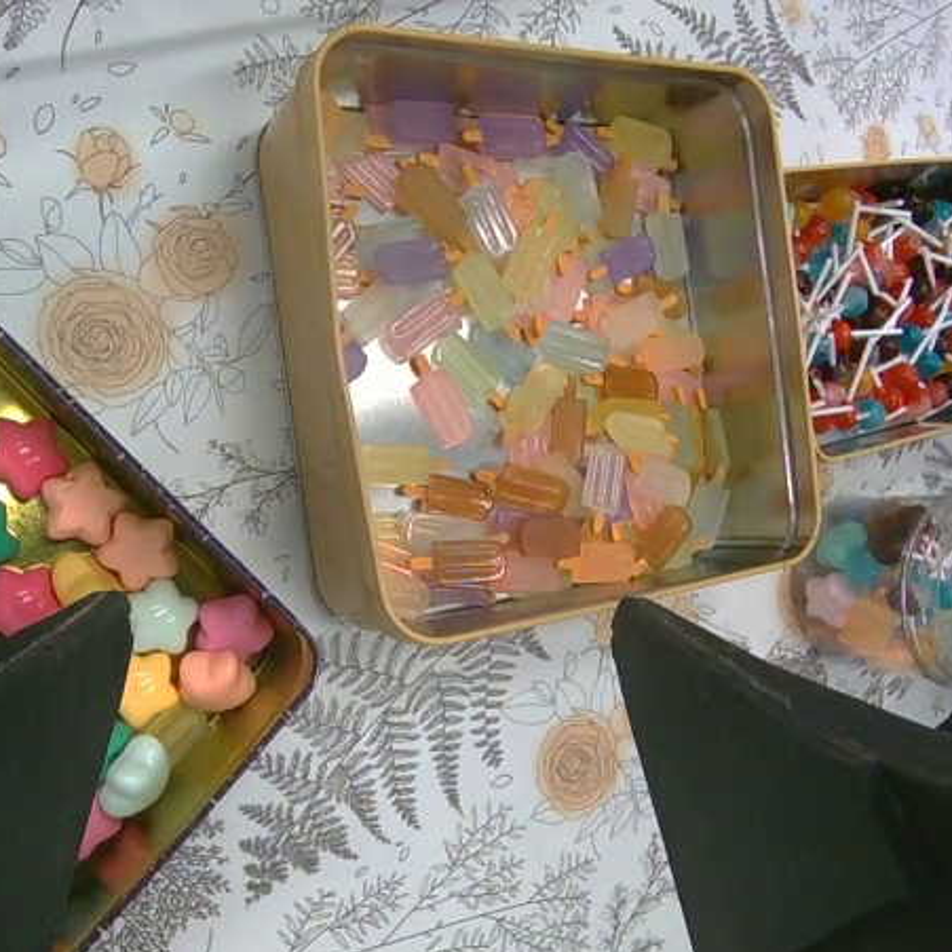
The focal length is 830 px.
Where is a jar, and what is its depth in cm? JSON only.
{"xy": [923, 585], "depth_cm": 33.9}
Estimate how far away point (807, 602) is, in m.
0.385
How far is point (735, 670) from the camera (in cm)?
10.5
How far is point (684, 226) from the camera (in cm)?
34.1
